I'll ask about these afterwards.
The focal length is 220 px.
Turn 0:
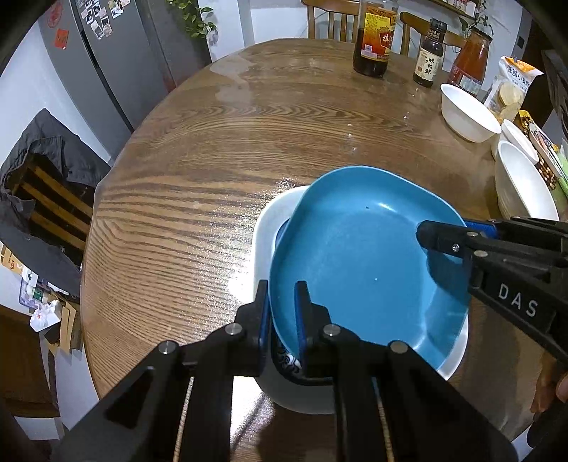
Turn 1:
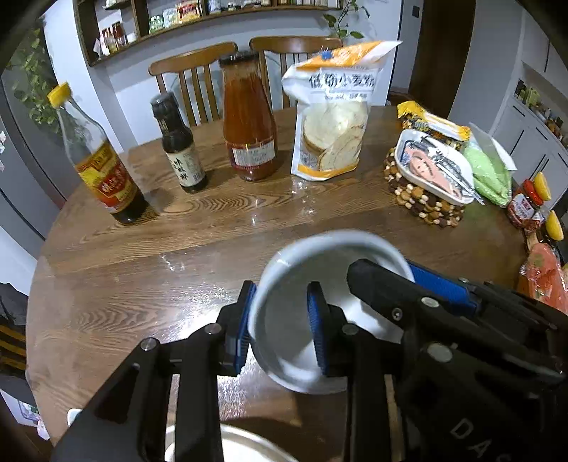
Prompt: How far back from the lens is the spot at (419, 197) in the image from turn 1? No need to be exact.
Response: 266 mm

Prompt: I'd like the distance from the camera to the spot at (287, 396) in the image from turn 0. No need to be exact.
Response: 102 mm

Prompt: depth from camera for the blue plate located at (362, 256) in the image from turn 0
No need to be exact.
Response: 136 mm

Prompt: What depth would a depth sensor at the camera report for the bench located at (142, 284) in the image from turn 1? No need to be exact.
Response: 233 mm

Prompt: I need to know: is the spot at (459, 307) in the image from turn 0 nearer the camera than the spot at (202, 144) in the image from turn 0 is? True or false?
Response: true

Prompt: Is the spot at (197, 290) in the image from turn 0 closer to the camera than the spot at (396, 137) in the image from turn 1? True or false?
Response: true

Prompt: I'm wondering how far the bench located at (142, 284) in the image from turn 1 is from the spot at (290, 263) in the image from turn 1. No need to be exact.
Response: 237 mm

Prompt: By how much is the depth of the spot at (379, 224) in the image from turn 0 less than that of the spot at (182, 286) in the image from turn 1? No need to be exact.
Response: 89 mm

